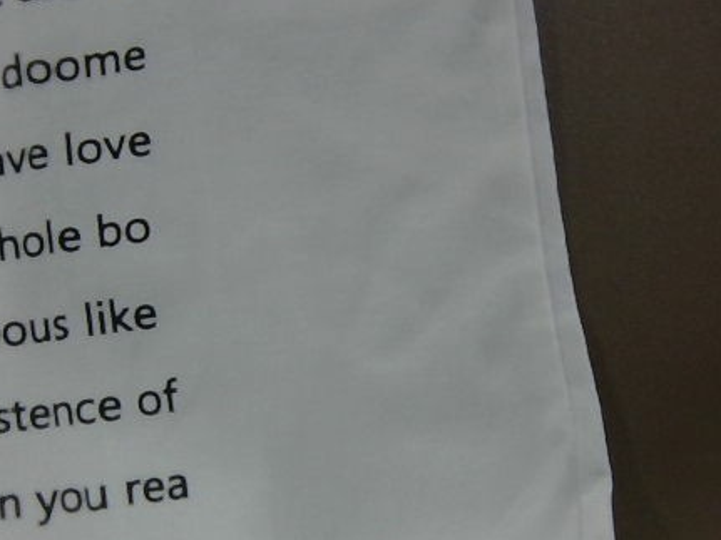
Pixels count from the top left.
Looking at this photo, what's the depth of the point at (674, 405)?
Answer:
Roughly 19.0 cm.
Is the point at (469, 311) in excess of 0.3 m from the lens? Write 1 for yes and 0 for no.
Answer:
0
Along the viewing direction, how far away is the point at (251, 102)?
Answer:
20.6 cm.
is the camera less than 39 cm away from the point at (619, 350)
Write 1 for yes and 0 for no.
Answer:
1
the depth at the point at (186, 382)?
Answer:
The depth is 20.3 cm.
